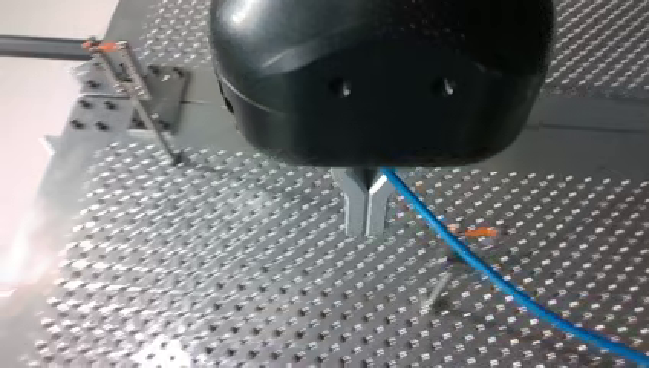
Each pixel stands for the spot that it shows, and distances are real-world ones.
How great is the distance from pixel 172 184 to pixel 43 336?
0.603 ft

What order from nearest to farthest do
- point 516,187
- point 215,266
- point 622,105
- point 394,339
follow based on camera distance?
point 394,339
point 215,266
point 516,187
point 622,105

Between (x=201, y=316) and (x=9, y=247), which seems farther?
(x=9, y=247)

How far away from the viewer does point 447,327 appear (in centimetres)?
42.4

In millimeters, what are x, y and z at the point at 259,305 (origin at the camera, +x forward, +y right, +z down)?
(434, -66, 100)

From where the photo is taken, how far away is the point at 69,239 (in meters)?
0.468

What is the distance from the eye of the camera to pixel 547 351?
41.4 centimetres

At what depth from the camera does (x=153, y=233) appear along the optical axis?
472mm

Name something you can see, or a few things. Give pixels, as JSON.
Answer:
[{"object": "blue cable", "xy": [490, 276]}]

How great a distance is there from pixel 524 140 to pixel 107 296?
0.465 metres

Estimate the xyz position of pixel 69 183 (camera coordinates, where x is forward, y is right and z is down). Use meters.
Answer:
(0.501, -0.279, -0.016)

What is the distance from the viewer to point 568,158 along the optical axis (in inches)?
20.34

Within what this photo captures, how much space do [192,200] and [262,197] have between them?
0.243ft

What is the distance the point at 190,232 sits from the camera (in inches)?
18.62

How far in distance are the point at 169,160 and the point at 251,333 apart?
215mm

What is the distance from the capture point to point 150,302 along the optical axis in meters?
0.437

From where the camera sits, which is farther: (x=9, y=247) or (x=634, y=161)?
(x=634, y=161)

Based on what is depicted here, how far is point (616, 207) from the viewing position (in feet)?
1.592
